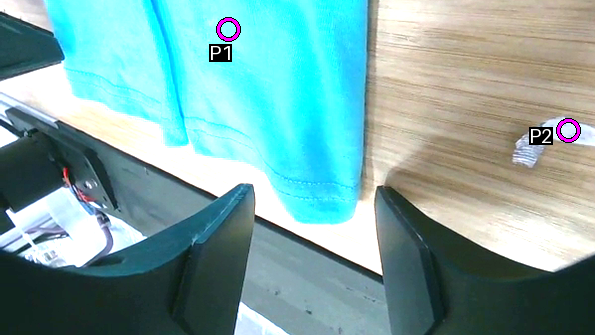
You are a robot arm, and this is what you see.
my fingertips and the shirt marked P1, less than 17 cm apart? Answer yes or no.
yes
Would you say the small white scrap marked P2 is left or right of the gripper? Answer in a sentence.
It's right for the small white scrap marked P2.
